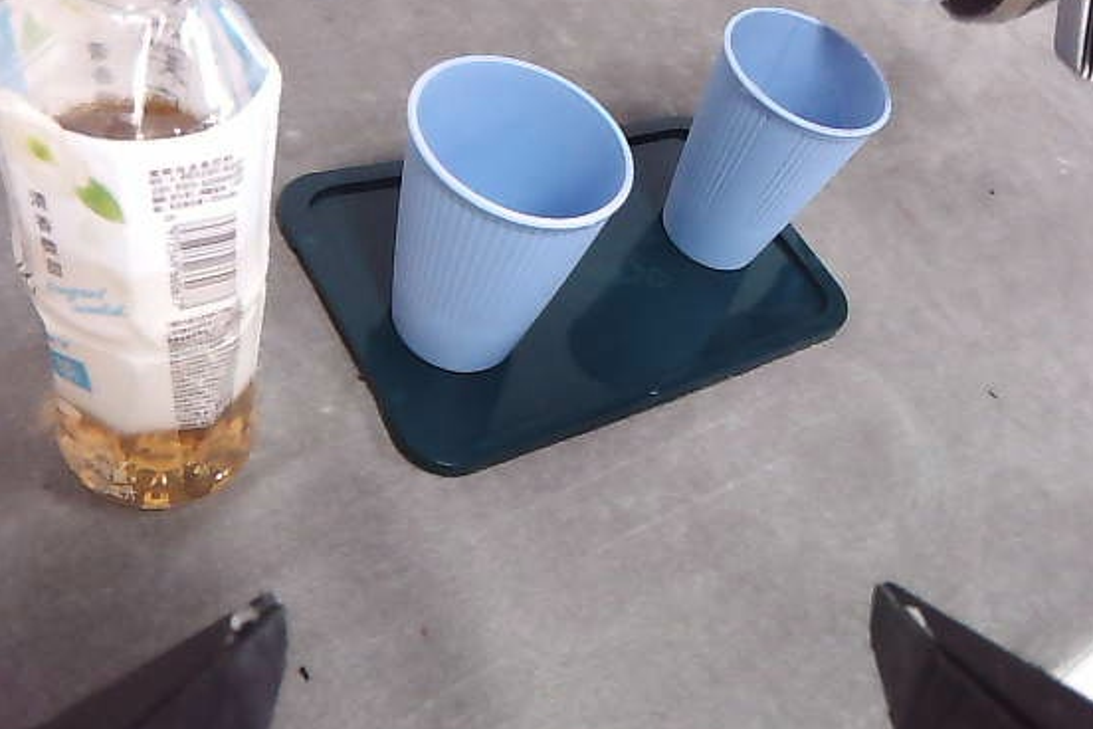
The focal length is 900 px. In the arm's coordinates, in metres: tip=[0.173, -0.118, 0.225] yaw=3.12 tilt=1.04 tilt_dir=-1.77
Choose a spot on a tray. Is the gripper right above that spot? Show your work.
Tray: pixel (626, 329)
Where the gripper would land: below the image
Error right in the image ≈ 0.079 m
Error up in the image ≈ 0.240 m
Image right, in the arm's axes = (cos(yaw), sin(yaw)) = (cos(3.12), sin(3.12)) = (-1.000, 0.022)
Image up, in the arm's axes = (-sin(yaw), cos(yaw)) = (-0.022, -1.000)
Move = error right × image right + error up × image up = 0.079 × (-1.000, 0.022) + 0.240 × (-0.022, -1.000) = (-0.084, -0.238) m
Target = tip + move = (0.173, -0.118) + (-0.084, -0.238) = (0.089, -0.356) m
Distance to move = √((-0.084)² + (-0.238)²) = 0.252 m
Lined up (within 0.02 m)? 0.252 ≥ 0.02, so no
